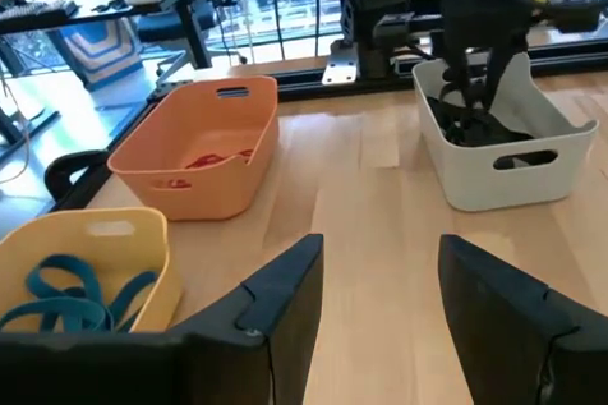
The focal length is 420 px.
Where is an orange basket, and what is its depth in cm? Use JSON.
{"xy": [211, 182], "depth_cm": 40.5}
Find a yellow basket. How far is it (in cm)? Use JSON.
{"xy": [115, 238], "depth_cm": 36.8}
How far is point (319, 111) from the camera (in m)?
0.607
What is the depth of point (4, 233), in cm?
192.7
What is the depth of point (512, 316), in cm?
6.8
